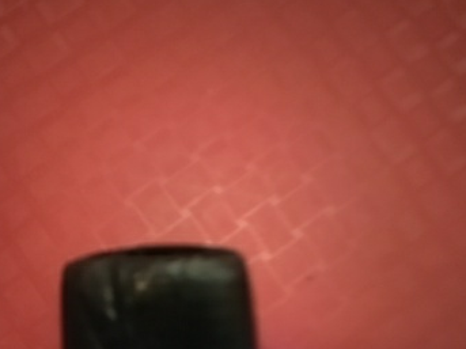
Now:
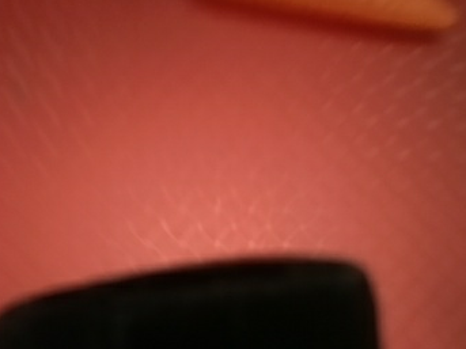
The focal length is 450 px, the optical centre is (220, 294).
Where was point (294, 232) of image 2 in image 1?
[340, 139]
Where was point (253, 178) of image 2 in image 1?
[289, 40]
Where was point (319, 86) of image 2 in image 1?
out of view
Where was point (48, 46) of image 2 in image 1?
out of view
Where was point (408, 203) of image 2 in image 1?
out of view
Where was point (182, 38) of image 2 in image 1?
out of view
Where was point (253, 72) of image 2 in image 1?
out of view
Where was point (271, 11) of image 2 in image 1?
out of view
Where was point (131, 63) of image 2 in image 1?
out of view
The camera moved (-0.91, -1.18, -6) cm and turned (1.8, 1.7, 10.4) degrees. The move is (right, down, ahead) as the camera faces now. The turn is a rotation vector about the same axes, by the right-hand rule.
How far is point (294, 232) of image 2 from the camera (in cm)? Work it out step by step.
Same point in image 1: (340, 139)
Lens distortion: small
Corrected for the turn = (340, 139) rotated by (-1.8, -1.7, -10.4) degrees = (297, 138)
Parallax in y = 138 − 232 = -94 px
Pixels from centre = 138 − 294 = -156 px
Depth = (focal length × move down − pixels from centre × move ahead) / parallax = (450 × (-1.18) − (-156) × (-6)) / (-94) = (-531 − 936) / (-94) = -1467 / (-94) = 15.6 cm
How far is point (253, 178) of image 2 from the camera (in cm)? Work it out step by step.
Same point in image 1: (289, 40)
Lens distortion: too large to triangulate
Estimated depth ≈ 15.3 cm
